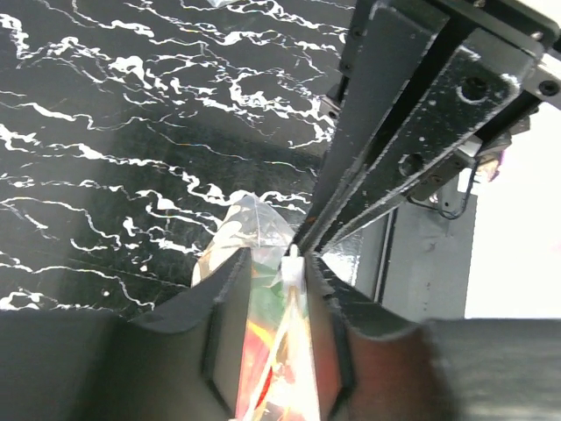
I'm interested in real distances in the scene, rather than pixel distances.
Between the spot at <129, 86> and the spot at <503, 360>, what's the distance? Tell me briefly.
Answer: roughly 485 millimeters
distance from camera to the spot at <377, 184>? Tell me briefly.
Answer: Somewhere near 133 millimeters.
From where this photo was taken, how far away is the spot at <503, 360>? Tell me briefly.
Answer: Somewhere near 31 millimeters.
